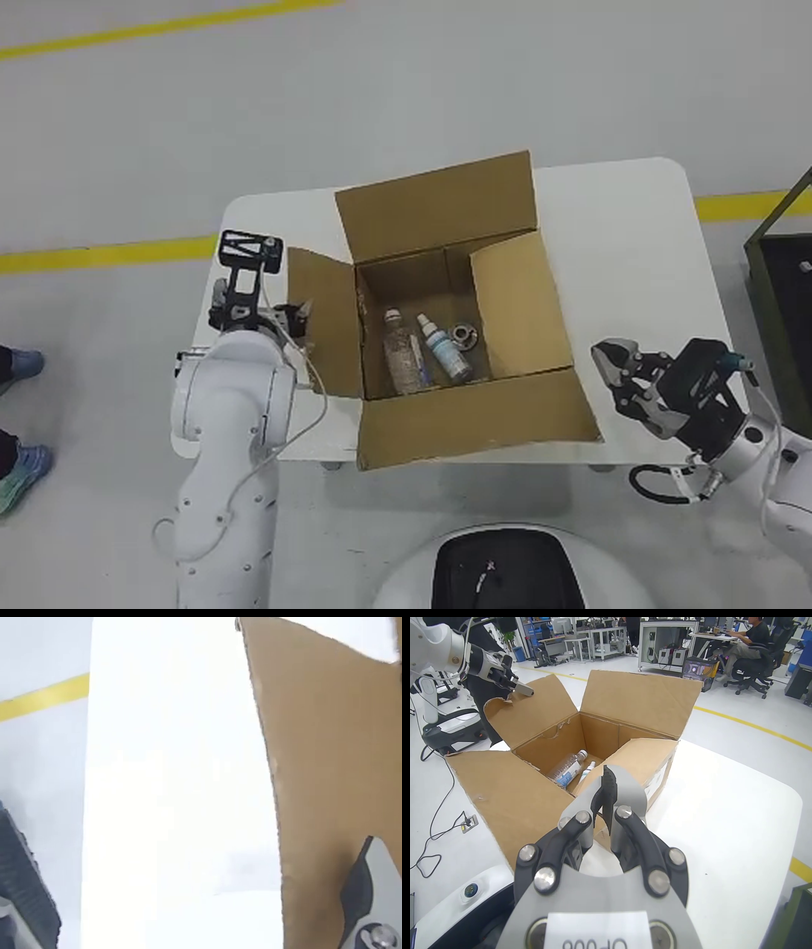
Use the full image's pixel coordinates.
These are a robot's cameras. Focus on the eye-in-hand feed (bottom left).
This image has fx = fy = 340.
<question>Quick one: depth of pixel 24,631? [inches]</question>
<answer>63.2 in</answer>
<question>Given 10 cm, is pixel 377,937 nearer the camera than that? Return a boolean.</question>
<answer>true</answer>
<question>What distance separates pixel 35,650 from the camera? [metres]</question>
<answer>1.554 m</answer>
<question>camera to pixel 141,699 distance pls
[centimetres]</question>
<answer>48.0 cm</answer>
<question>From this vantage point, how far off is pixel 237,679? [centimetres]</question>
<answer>42.6 cm</answer>
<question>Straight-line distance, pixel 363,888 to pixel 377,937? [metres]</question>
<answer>0.023 m</answer>
